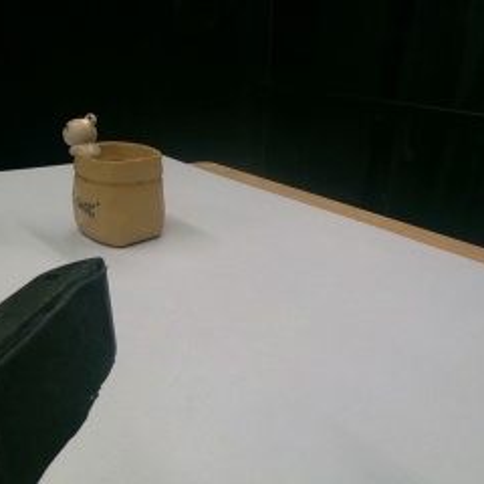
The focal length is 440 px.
Checking: how far is the tan cup from my camera right now? Tell me briefly.
361 mm.
The tan cup: how wide? Tell me briefly.
74 mm, roughly.
